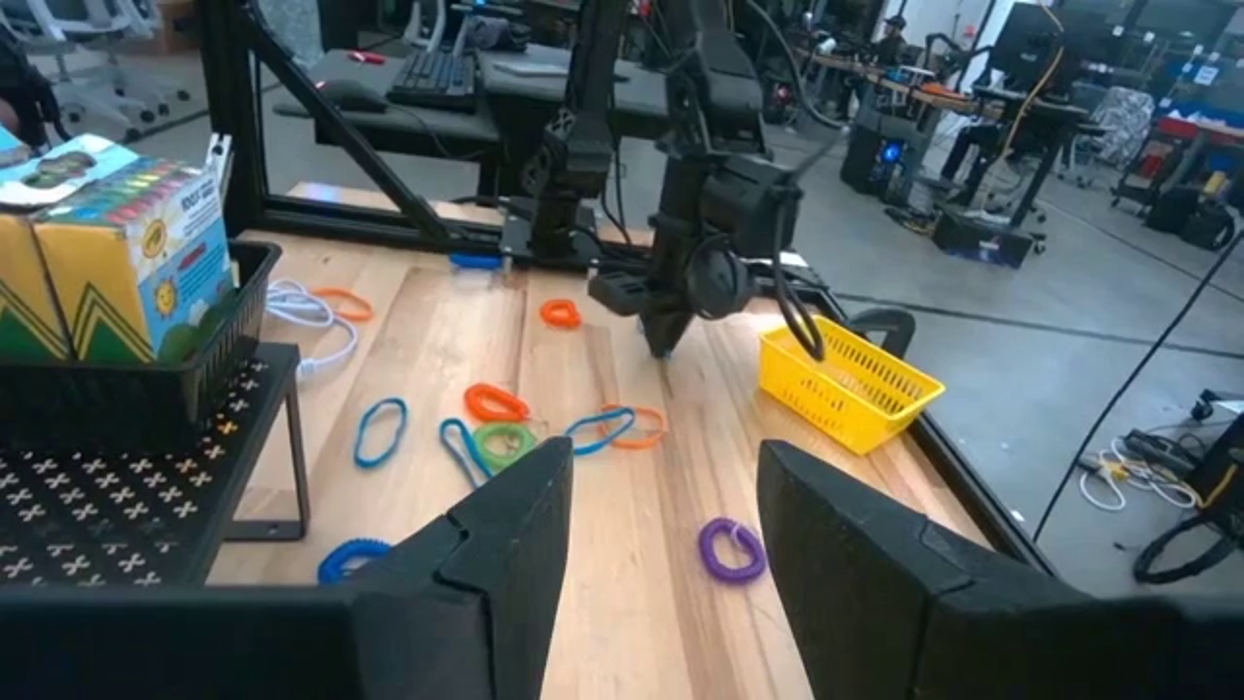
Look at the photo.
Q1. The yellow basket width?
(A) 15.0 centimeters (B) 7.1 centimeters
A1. (A) 15.0 centimeters

